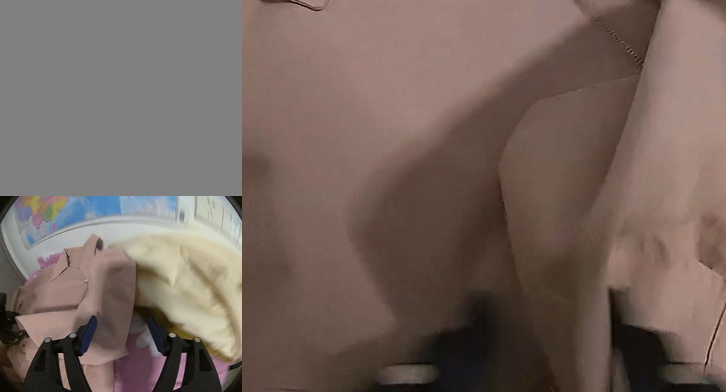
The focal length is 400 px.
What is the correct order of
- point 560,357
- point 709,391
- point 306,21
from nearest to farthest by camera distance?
point 709,391 → point 560,357 → point 306,21

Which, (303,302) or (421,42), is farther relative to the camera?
(421,42)

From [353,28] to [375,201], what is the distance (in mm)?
80

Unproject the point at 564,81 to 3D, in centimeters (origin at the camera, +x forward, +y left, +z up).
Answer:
(17.1, -3.5, 5.2)

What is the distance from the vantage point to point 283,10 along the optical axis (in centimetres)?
15.1

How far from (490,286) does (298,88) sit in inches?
4.07

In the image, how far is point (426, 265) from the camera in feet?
0.419

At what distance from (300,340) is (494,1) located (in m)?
0.170

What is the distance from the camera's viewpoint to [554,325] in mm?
103

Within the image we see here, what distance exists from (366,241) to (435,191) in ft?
0.099

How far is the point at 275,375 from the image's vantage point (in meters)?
0.102

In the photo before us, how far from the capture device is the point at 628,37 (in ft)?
0.625

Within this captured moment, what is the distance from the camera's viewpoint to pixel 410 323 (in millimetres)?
119

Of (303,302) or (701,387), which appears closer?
(701,387)

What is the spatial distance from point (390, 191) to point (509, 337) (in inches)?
2.48

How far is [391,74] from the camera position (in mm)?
153

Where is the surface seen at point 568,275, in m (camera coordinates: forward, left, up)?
(0.103, -0.022, -0.021)

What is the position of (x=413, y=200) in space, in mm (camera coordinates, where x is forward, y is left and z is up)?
(136, 24, -1)

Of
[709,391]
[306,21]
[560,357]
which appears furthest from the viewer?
[306,21]

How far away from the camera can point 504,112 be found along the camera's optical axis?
158 millimetres

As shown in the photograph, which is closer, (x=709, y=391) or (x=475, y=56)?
(x=709, y=391)

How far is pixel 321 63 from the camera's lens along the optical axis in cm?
14.6
